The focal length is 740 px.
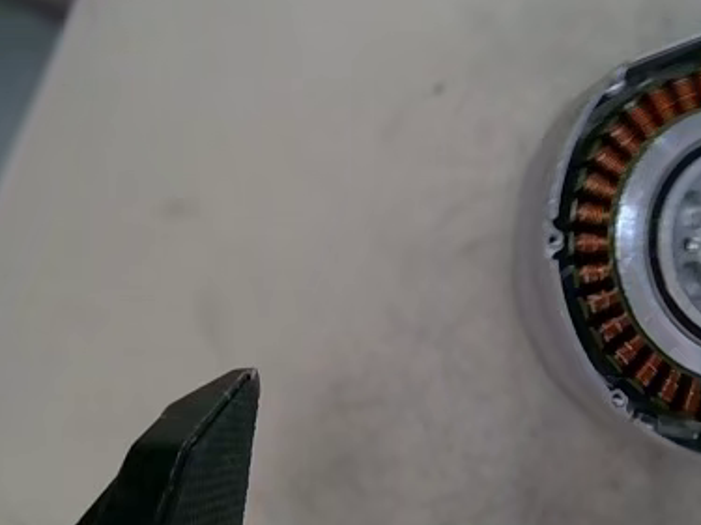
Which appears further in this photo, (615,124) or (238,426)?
(615,124)

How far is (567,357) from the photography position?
15.9 cm

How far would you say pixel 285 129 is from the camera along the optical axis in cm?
15.8

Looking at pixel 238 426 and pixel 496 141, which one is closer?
pixel 238 426

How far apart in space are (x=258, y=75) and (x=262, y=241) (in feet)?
0.116

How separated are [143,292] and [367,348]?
0.047 meters

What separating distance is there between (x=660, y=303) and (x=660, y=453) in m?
0.038

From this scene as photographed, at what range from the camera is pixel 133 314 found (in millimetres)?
151

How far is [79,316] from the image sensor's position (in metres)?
0.150

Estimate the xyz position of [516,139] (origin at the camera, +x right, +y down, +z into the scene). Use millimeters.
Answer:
(36, -27, 160)

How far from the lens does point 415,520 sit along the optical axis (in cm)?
15.5

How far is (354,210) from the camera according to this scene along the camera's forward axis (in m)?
0.158

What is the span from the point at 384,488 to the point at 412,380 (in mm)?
23

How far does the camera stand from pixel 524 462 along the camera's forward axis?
159 millimetres

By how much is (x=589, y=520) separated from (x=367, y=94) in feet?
0.347

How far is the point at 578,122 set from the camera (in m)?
0.156

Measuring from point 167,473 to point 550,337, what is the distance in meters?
0.105

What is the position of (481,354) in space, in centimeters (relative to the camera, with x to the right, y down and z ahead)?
(2.8, 2.0, 15.9)

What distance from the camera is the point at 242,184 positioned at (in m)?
0.156

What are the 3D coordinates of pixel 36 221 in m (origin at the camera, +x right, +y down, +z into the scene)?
(-0.062, -0.008, 0.151)
